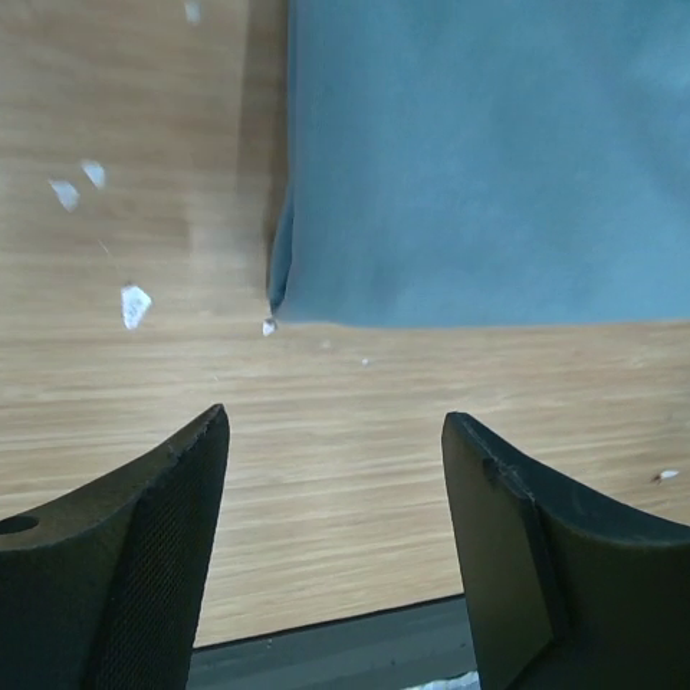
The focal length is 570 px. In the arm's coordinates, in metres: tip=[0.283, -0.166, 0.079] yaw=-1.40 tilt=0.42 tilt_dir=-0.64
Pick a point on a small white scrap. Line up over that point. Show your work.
Small white scrap: at (135, 301)
Where the gripper would land: (290, 317)
Error right in the image ≈ -0.048 m
Error up in the image ≈ 0.008 m
Image right, in the arm's axes = (cos(yaw), sin(yaw)) = (cos(-1.40), sin(-1.40)) = (0.170, -0.985)
Image up, in the arm's axes = (-sin(yaw), cos(yaw)) = (0.985, 0.170)
Move = error right × image right + error up × image up = -0.048 × (0.170, -0.985) + 0.008 × (0.985, 0.170) = (0.000, 0.049) m
Target = tip + move = (0.283, -0.166) + (0.000, 0.049) = (0.283, -0.117) m
Length of the move = √(0.000² + 0.049²) = 0.049 m
Already lined up (within 0.02 m)? 0.049 ≥ 0.02, so no
